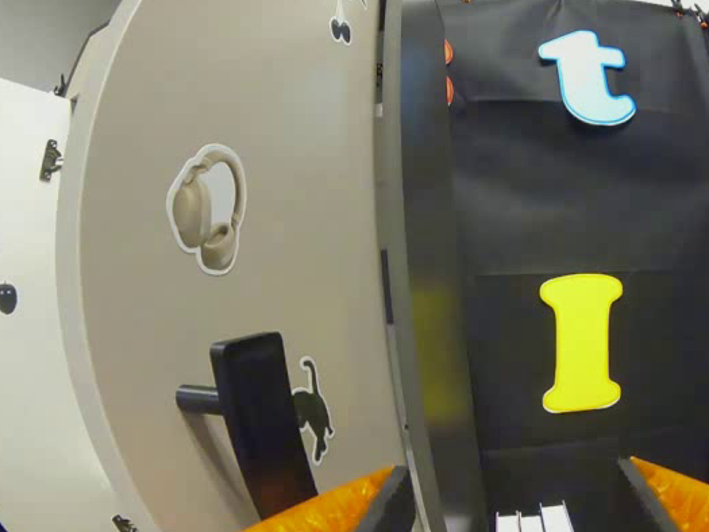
### Guess how far the spot at pixel x=531, y=187 is from the lens. Answer in a sentence.
I'd estimate 74.3cm.

### does the spot at pixel x=332, y=480 sit further than 10cm away from the lens
Write 1 for yes and 0 for no.
1

### Pick the nearer of the spot at pixel x=295, y=230 and the spot at pixel x=546, y=527. Answer in a sentence.
The spot at pixel x=295, y=230 is in front.

### How much farther off is the spot at pixel x=604, y=369 than the spot at pixel x=374, y=455? Tell me briefly.
Just about 41.5cm.

